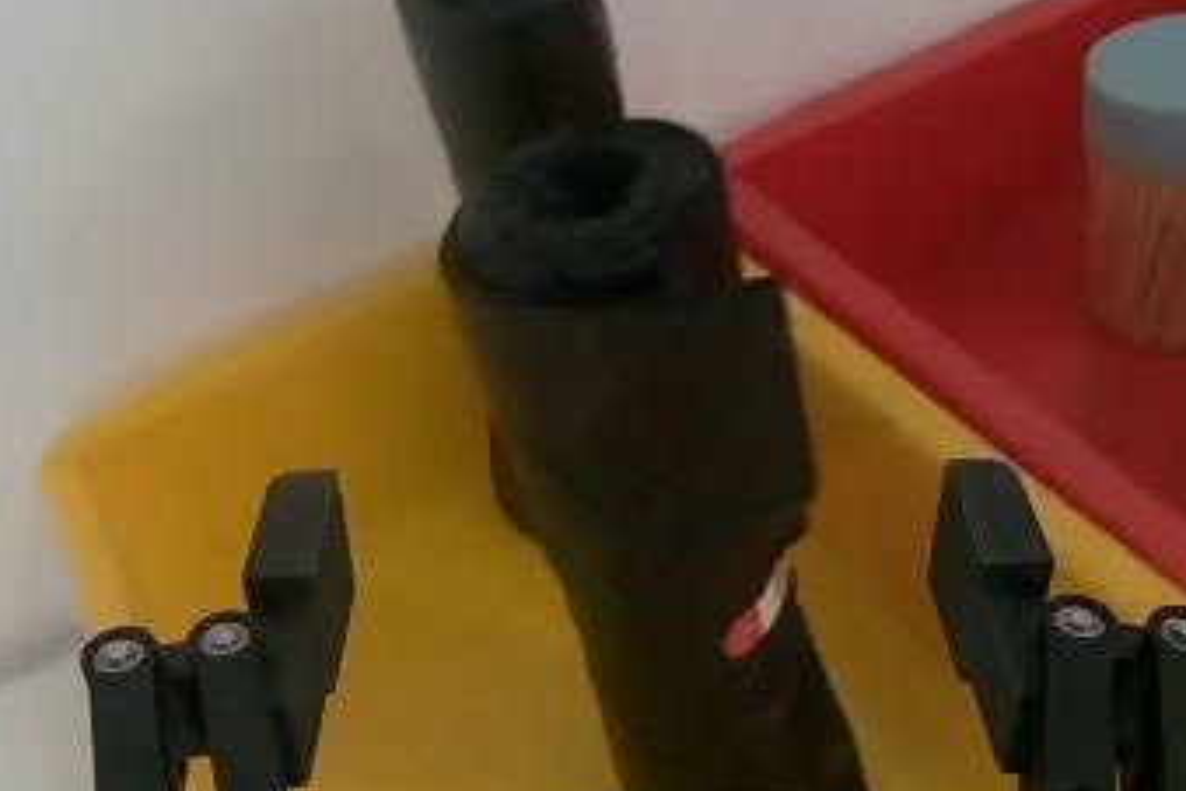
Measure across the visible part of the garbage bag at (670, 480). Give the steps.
True size: about 5.1 cm
Opposite edges: (527, 527), (806, 437)
Apparent size = sqrt((806 - 527)^2 + (527 - 437)^2) = 293 px
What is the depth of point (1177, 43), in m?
0.365
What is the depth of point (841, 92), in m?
0.416
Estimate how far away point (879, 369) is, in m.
0.313
